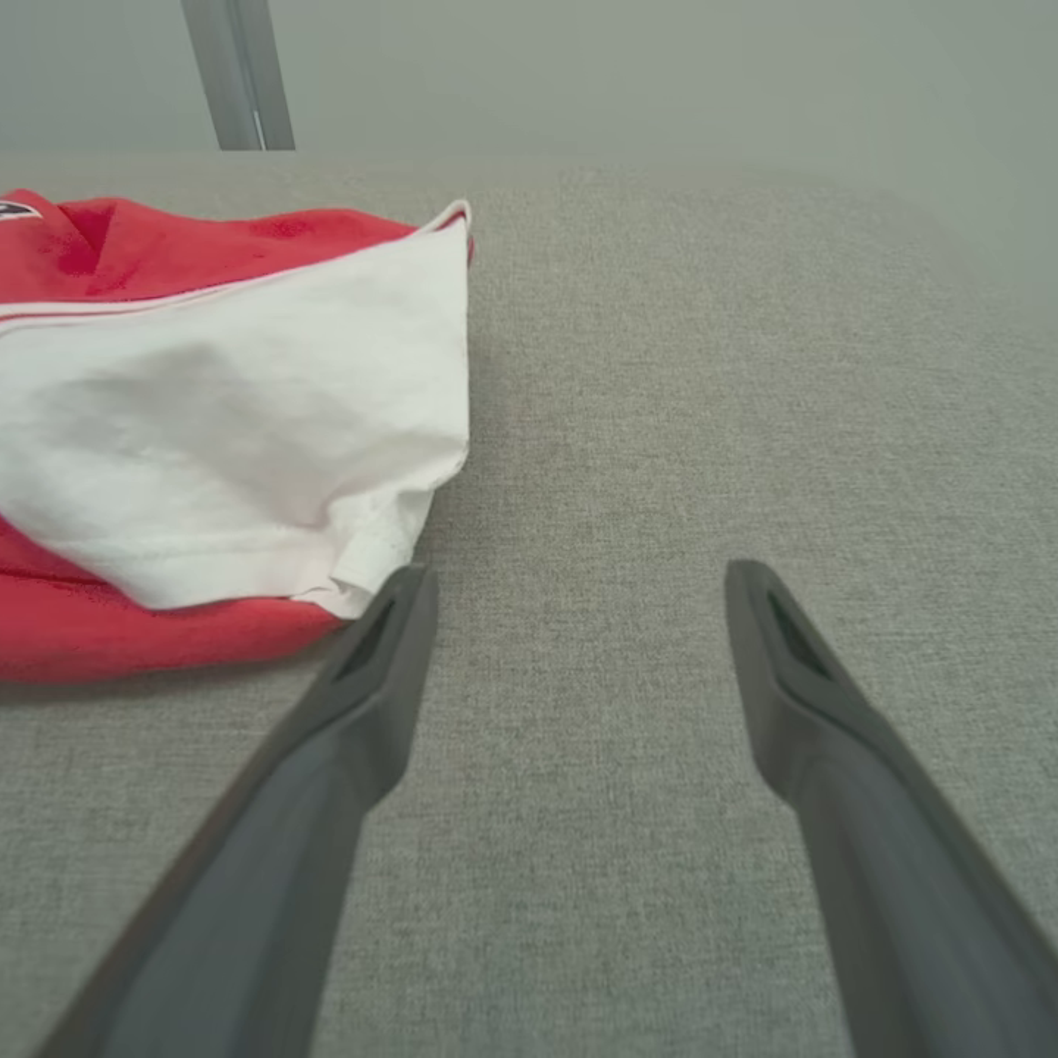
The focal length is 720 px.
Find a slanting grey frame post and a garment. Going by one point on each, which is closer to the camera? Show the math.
Slanting grey frame post: at (231, 78), depth ≈ 66.9 cm
Garment: at (146, 384), depth ≈ 15.6 cm
Comparison: 15.6 < 66.9
Closer to the camera: garment
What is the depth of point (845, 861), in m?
0.066
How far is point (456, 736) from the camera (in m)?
0.168
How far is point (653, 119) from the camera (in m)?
0.718
